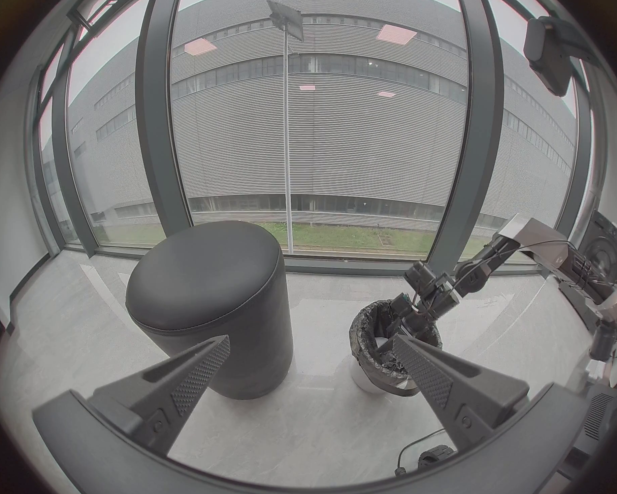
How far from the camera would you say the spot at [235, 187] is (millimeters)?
791 millimeters
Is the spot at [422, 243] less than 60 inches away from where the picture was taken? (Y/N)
Y
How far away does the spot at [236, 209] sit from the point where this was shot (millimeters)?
853 millimeters
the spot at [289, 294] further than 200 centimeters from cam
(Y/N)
N
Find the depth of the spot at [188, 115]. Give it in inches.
23.6 inches
